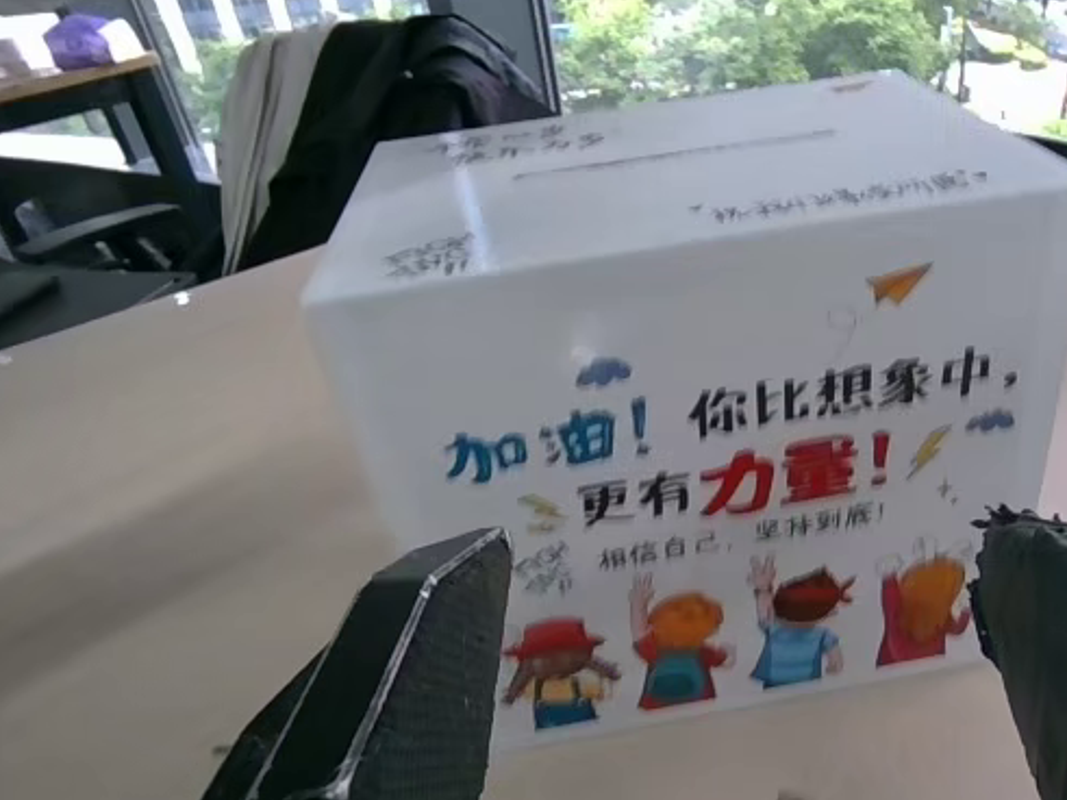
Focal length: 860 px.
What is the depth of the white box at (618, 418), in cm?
19.3
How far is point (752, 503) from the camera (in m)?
0.210
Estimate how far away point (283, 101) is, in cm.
93.7
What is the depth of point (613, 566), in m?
0.222
